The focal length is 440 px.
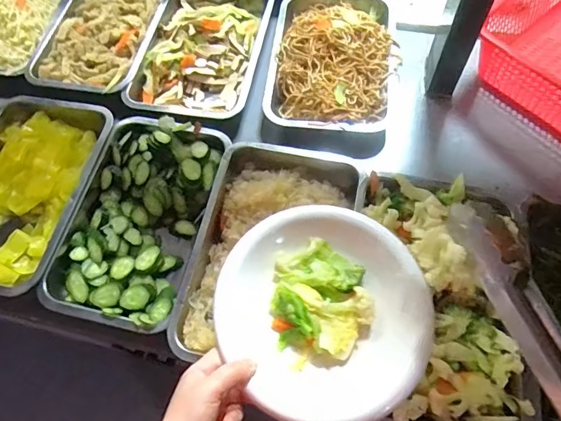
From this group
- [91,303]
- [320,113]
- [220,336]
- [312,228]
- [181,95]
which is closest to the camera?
[220,336]

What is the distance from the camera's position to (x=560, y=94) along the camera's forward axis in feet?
1.941

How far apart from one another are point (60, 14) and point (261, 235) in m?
0.602

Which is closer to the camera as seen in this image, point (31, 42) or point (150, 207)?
point (150, 207)

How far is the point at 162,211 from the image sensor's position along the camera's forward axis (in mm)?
610

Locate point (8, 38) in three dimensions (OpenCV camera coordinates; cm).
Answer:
(-48.6, -30.6, 73.4)

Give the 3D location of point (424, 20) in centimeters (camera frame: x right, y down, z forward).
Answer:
(26.8, -35.4, 78.7)

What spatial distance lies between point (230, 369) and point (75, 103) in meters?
0.513

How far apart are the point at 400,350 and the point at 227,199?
0.953ft

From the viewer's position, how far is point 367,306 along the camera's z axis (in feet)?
1.492

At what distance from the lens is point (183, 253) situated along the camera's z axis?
2.008 feet

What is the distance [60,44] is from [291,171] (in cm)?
47.4

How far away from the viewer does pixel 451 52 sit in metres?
0.597

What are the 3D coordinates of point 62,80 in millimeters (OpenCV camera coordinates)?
(-370, -219, 706)

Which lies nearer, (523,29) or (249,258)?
(249,258)

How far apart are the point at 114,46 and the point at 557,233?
721 mm

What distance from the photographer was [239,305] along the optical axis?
0.469 m

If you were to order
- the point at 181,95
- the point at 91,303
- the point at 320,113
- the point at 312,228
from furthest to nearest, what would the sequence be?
the point at 181,95
the point at 320,113
the point at 91,303
the point at 312,228

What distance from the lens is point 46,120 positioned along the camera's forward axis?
678 mm

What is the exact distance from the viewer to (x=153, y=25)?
0.723 meters

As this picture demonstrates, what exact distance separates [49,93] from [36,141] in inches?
4.75

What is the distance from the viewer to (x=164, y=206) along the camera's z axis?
2.006ft

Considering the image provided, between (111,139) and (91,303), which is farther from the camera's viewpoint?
(111,139)
